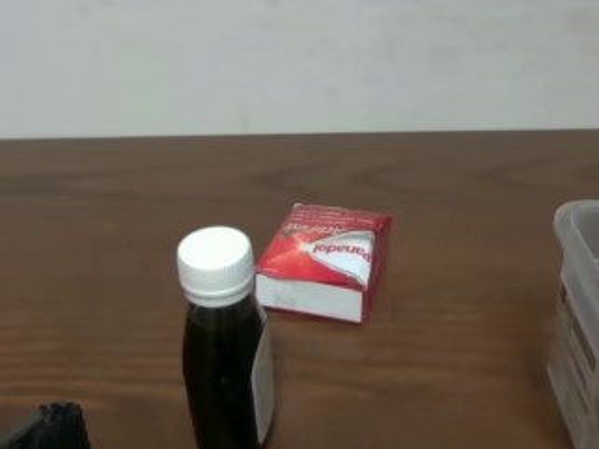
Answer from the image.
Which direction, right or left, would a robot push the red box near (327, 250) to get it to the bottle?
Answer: left
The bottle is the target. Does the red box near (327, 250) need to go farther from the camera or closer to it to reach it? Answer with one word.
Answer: closer
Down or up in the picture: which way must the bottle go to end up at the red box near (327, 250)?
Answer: up
